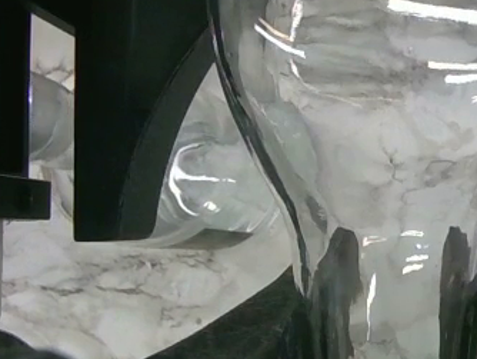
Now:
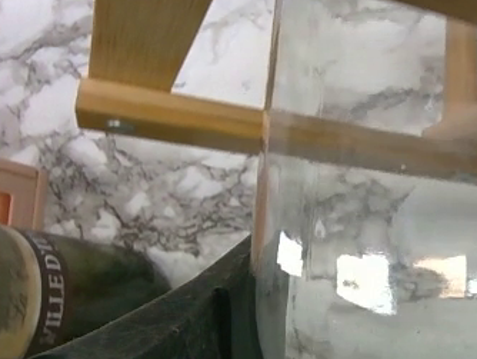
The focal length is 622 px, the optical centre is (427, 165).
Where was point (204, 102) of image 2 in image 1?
out of view
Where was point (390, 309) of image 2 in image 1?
out of view
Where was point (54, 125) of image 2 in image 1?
out of view
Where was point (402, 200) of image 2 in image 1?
out of view
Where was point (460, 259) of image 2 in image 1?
out of view
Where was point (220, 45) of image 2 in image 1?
out of view
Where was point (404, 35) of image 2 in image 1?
out of view
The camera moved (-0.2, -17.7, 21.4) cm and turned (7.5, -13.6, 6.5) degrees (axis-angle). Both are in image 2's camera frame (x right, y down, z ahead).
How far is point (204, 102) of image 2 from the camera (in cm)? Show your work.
Match in image 1: out of view, so can't triangulate
Depth ≈ 16.4 cm
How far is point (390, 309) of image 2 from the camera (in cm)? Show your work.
Match in image 1: out of view, so can't triangulate
Depth ≈ 11.9 cm
